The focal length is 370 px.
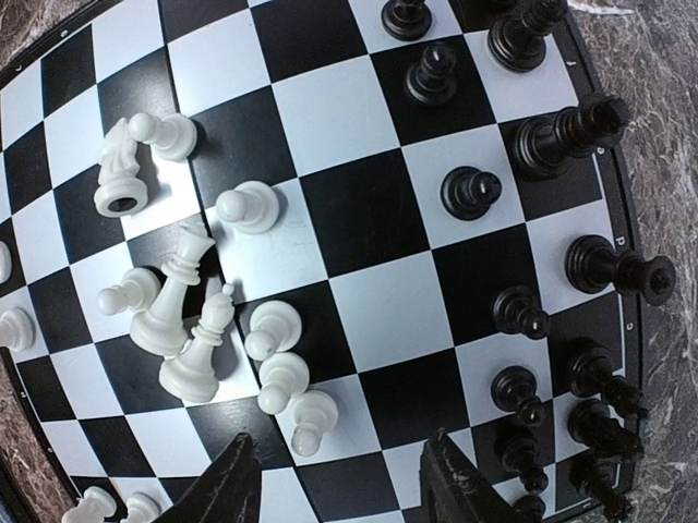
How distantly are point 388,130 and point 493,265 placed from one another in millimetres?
51

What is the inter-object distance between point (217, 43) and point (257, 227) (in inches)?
2.57

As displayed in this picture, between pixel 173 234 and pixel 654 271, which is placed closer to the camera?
pixel 654 271

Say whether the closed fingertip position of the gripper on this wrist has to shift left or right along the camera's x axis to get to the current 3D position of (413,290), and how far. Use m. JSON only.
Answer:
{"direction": "right", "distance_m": 0.022}

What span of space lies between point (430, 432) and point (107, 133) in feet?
0.508

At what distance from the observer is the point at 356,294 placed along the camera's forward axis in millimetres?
112

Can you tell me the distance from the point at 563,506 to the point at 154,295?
18.3cm

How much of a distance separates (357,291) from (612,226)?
0.090 m

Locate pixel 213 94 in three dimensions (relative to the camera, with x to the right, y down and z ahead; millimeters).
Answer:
(-40, -54, 108)

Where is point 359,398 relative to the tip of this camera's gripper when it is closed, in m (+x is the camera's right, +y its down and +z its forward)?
(0.006, -0.008, 0.022)

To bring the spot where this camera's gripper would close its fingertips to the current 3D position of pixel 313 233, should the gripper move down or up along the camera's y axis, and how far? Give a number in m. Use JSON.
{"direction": "up", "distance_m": 0.060}

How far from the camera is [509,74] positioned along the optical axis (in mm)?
100

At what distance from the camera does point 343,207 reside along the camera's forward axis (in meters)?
0.109

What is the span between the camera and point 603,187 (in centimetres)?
10.1

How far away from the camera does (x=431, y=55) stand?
8.1cm

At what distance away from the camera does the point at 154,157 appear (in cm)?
11.1

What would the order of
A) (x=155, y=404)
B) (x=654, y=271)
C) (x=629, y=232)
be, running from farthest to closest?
(x=155, y=404)
(x=629, y=232)
(x=654, y=271)

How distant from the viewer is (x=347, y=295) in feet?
0.367

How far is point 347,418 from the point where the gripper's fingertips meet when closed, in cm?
2.4

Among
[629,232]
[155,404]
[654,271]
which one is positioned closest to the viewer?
[654,271]

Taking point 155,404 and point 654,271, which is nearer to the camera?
point 654,271

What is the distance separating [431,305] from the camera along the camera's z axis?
0.110 meters

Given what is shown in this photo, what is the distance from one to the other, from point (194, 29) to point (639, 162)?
17.7 cm

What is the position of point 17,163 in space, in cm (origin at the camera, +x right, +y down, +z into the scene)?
(-13.9, -4.3, 11.6)

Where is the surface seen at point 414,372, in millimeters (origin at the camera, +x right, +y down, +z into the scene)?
(24, 35, 113)

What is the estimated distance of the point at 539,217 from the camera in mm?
104

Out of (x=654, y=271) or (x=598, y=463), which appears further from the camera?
(x=598, y=463)
